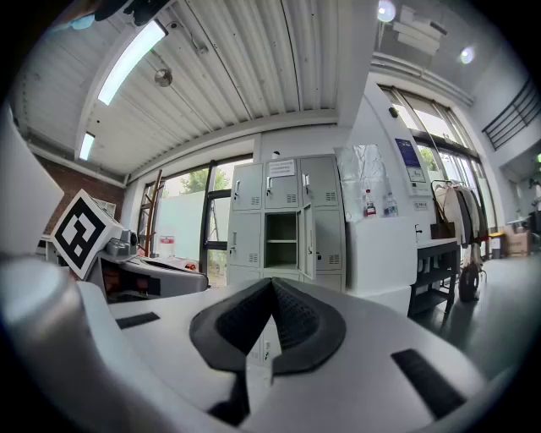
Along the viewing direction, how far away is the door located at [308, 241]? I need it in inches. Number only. 28.4
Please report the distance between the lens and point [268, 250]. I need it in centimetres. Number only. 102.7
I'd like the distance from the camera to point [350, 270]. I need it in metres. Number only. 0.769
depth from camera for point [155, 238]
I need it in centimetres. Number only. 230.1
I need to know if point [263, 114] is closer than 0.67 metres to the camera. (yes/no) no
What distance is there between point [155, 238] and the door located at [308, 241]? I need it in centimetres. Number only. 328.5
